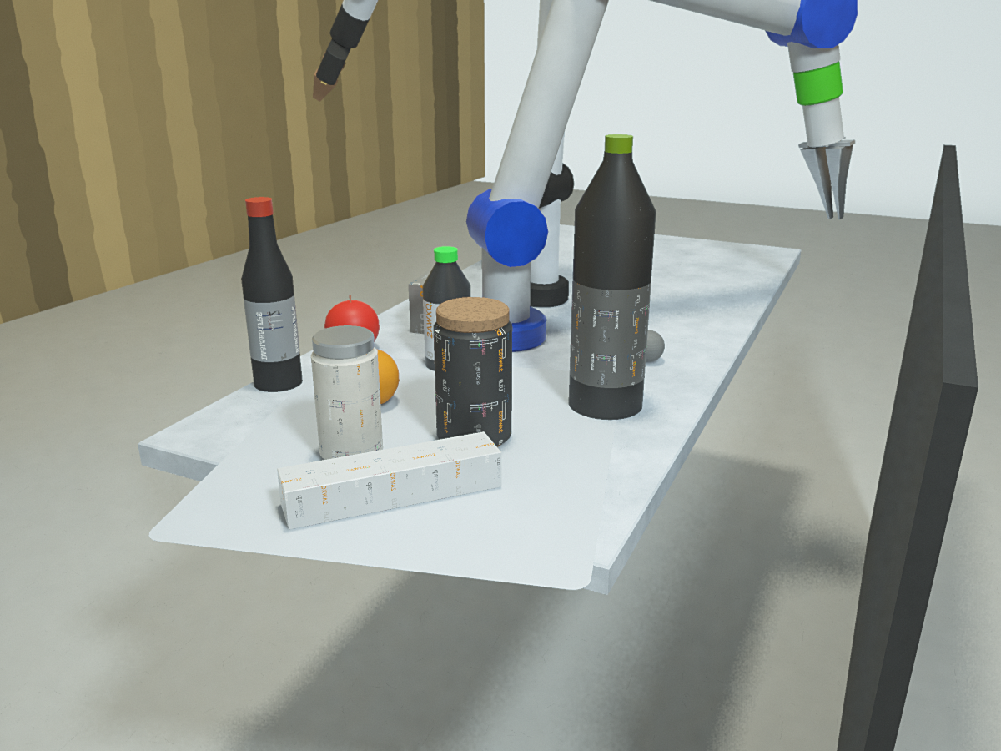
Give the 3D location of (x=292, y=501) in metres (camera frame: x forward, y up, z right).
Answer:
(0.770, -0.112, -0.186)

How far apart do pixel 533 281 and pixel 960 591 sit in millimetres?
1074

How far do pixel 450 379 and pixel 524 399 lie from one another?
178 mm

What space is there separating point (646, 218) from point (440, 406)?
11.61 inches

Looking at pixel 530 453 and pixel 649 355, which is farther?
pixel 649 355

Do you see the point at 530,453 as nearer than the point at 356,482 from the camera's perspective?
No

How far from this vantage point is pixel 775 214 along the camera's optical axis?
4.854 meters

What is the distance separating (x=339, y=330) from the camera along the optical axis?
2.873 feet

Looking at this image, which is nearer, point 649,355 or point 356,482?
point 356,482

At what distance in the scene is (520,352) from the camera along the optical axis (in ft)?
3.899

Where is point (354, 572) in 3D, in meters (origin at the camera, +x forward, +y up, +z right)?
(1.750, -0.400, -0.297)

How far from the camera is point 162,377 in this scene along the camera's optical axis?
2688 millimetres

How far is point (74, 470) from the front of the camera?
2.143 m

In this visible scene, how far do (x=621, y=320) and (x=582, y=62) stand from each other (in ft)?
1.212

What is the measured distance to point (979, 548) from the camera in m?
1.828

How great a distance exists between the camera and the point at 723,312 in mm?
1347

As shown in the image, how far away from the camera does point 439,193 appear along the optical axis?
5.443 meters

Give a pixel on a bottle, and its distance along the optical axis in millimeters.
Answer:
(611, 288), 930 millimeters
